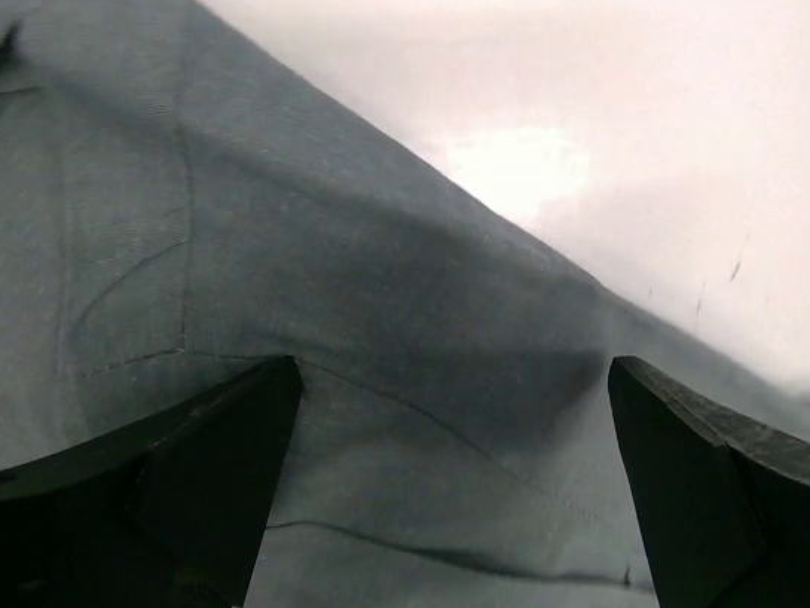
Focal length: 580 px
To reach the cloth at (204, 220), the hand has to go left.
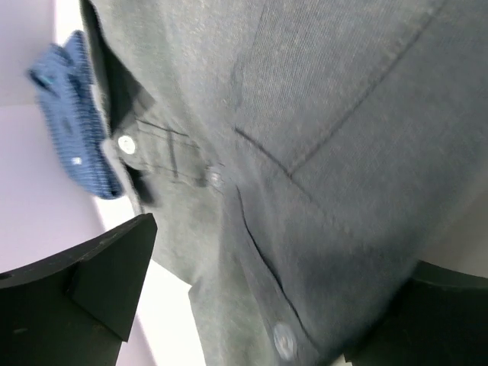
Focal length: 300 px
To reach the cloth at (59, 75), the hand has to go left.
